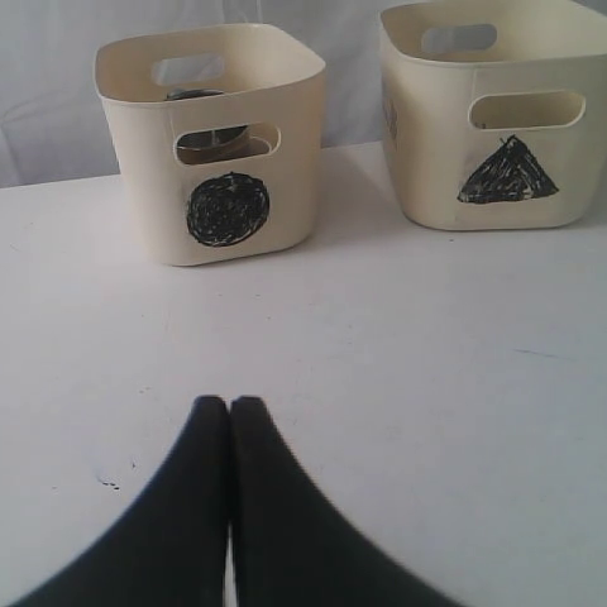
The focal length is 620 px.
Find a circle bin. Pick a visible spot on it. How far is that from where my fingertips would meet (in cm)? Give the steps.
Where the fingertips would meet: pixel (229, 441), depth: about 12.0 cm
Circle bin: pixel (204, 208), depth: about 48.6 cm
Forward = object depth - fingertip depth = 48.6 - 12.0 = 36.6 cm
Right of the fingertips: about -1.4 cm
Down from the fingertips: about -8.5 cm
Total distance = sqrt(forward^2 + right^2 + down^2) = sqrt(36.6^2 + (-1.4)^2 + (-8.5)^2) = 37.6 cm
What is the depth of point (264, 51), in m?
0.638
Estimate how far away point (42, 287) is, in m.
0.523
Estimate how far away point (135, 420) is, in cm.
37.7
